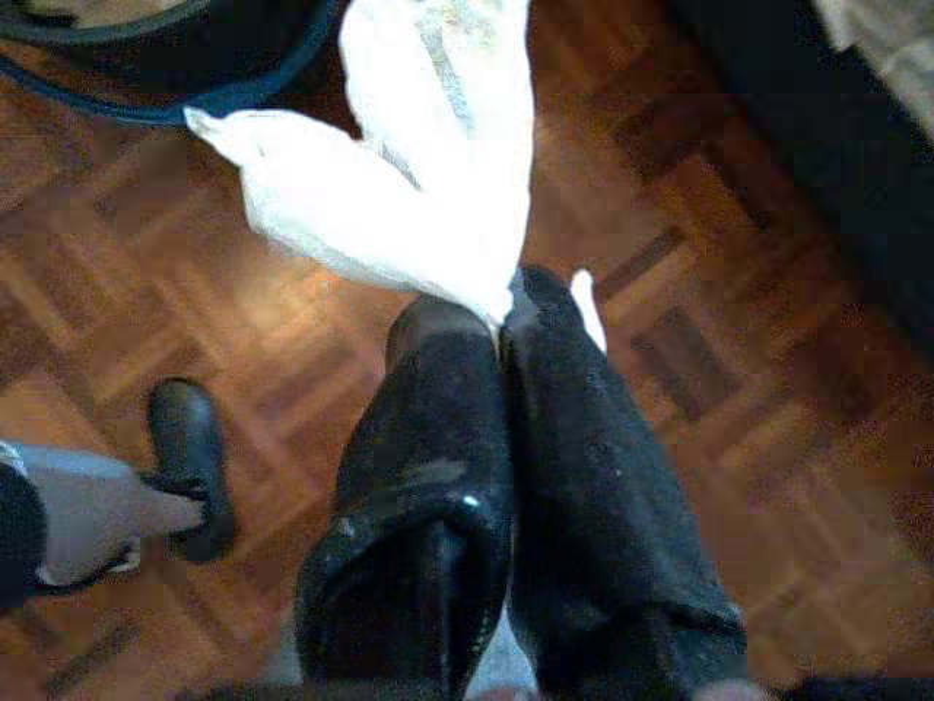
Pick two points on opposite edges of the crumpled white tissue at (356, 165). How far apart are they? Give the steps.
Real span ≈ 4.3 cm
Endpoints: (235, 165), (530, 165)
Span in the image = 530 - 235 = 295 px
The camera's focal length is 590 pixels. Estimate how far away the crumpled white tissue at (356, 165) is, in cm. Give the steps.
Depth = focal length · real span / span in the image = 590 · 4.3 / 295 = 8.6 cm
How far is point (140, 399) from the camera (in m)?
0.656
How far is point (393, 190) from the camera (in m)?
0.080
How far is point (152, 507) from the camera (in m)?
0.497
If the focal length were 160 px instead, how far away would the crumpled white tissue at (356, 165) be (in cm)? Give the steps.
Depth = focal length · real span / span in the image = 160 · 4.3 / 295 = 2.3 cm
